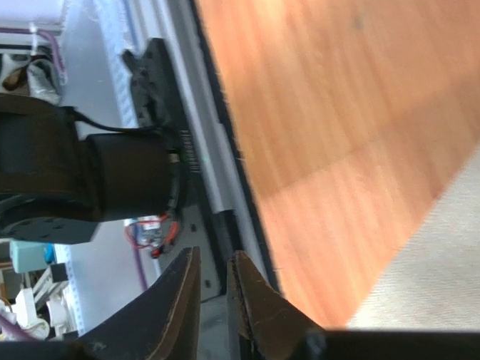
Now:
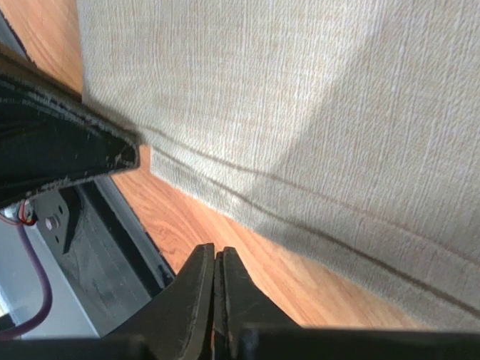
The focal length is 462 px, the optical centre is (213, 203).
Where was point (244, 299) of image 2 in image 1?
on the gripper
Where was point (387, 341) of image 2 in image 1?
on the gripper
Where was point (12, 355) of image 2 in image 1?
on the gripper
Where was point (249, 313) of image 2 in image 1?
on the gripper
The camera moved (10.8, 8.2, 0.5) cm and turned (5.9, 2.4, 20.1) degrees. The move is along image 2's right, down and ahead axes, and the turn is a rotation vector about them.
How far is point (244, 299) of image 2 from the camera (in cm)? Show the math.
In image 1: it moves with the camera, so can't triangulate
Estimated depth ≈ 9.8 cm
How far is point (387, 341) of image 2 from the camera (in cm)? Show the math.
In image 1: it moves with the camera, so can't triangulate
Estimated depth ≈ 3.4 cm
